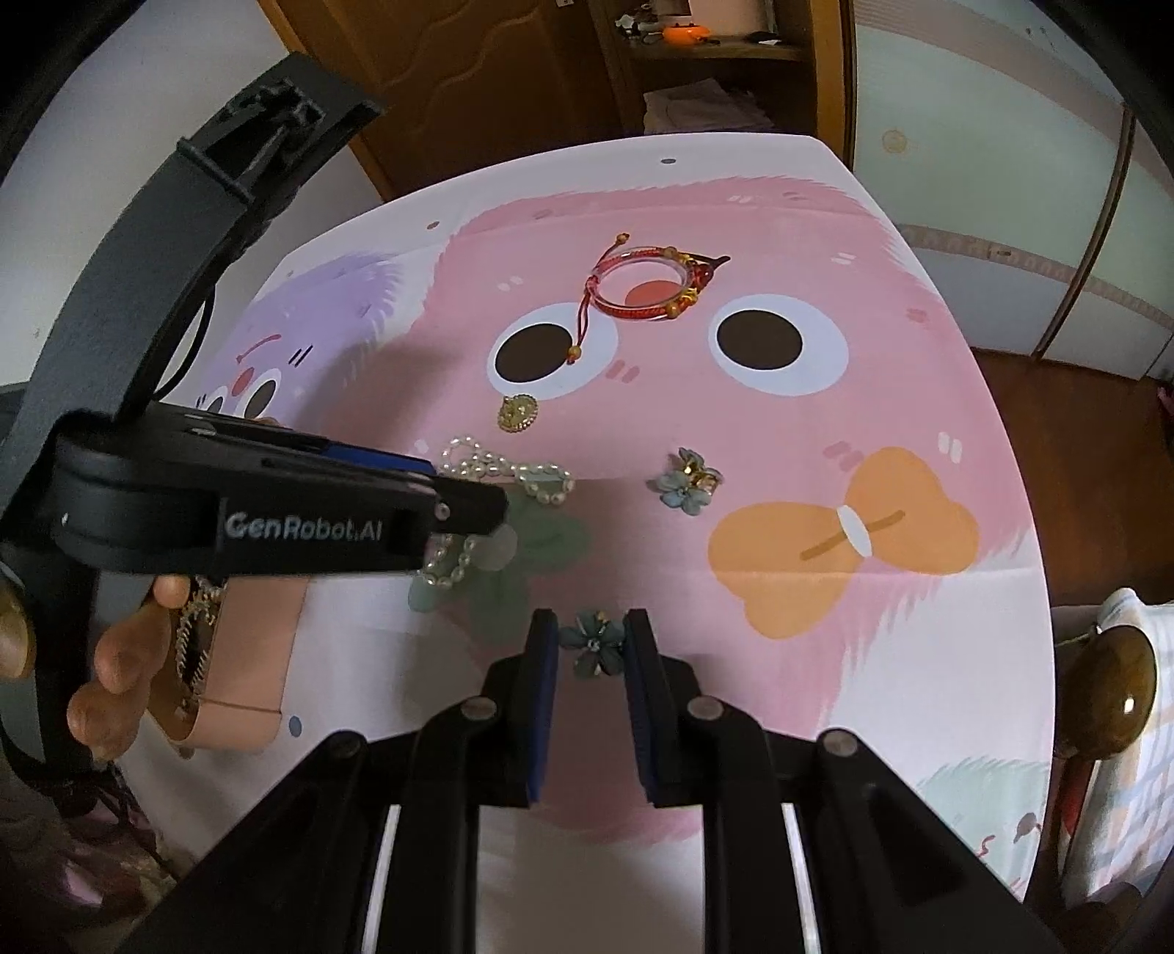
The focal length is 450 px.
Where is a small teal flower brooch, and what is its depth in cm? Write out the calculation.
Location: (687, 485)
Opposite edges: (671, 507), (704, 461)
Size in pixels = √((704 - 671)² + (507 - 461)²) = 57 px
Real size ≈ 2.2 cm
Distance from the camera = focal length × real size / size in pixels = 450 × 2.2 / 57 = 17.4 cm
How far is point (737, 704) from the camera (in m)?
0.132
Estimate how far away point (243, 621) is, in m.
0.154
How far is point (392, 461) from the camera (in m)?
0.146
